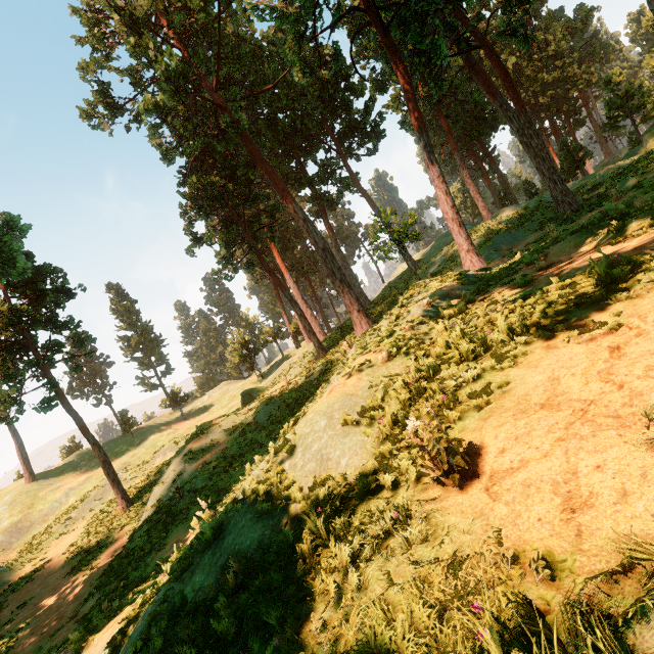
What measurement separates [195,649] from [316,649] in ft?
5.93

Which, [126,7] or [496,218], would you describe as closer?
[126,7]

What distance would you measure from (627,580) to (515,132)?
1273 inches

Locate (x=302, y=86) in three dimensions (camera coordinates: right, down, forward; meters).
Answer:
(-2.21, -22.17, 30.12)

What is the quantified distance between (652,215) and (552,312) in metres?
4.47

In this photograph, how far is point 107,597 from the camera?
11.6m

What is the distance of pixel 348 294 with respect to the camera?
2269 centimetres

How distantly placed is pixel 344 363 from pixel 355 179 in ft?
82.9

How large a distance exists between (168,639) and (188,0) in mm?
31110

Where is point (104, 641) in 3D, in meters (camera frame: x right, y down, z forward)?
(-4.63, 6.55, 6.82)

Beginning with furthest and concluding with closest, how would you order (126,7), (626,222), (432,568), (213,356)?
(213,356) > (126,7) > (626,222) > (432,568)

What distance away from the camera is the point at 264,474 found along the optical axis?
5.87 meters

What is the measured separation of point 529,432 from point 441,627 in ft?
6.86

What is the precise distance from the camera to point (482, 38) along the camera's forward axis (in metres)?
22.0

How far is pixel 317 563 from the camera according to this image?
3.63 m

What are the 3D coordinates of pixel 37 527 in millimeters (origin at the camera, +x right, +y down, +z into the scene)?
(-24446, 16944, 27594)

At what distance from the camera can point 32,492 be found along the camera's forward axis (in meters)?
34.7

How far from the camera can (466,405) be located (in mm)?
4645

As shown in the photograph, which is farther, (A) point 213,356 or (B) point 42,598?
(A) point 213,356

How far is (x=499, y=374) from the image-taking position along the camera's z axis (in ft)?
16.5

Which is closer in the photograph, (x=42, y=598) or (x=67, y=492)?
(x=42, y=598)

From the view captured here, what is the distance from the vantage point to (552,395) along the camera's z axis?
3773 mm

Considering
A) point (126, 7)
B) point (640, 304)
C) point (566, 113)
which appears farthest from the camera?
point (566, 113)
